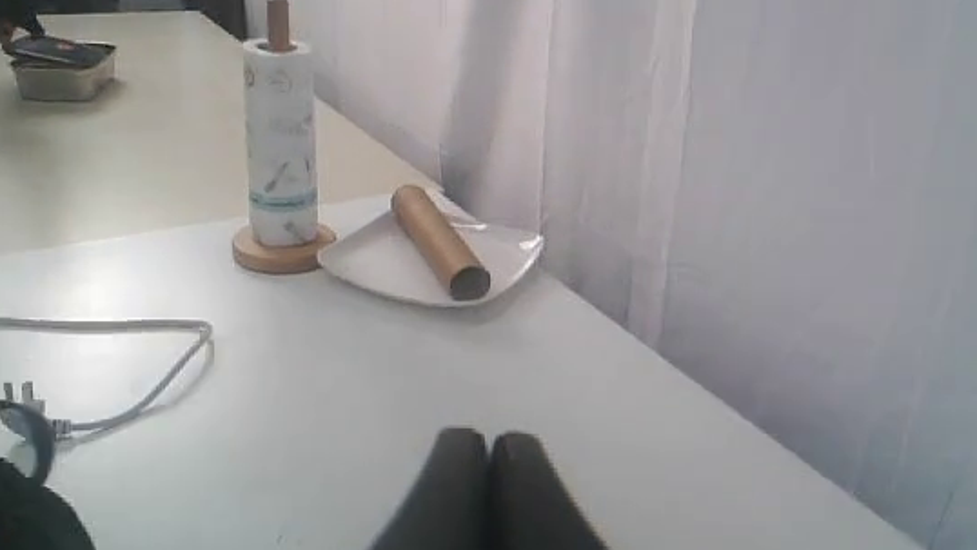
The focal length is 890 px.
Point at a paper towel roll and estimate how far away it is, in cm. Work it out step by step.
Position in the image: (282, 146)
Endpoints: (277, 52), (284, 246)
Size in the image = √((284 − 277)² + (246 − 52)²) = 194 px
Physical size ≈ 23.2 cm
Distance from the camera = focal length × physical size ÷ size in the image = 890 × 23.2 ÷ 194 = 106.4 cm
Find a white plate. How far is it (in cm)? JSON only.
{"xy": [385, 271], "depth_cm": 106.7}
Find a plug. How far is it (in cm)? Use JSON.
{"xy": [59, 427], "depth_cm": 78.0}
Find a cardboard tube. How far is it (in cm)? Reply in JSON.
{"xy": [440, 238], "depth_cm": 106.4}
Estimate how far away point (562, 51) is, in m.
1.068
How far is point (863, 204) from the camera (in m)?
0.733
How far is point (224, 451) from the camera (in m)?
0.761
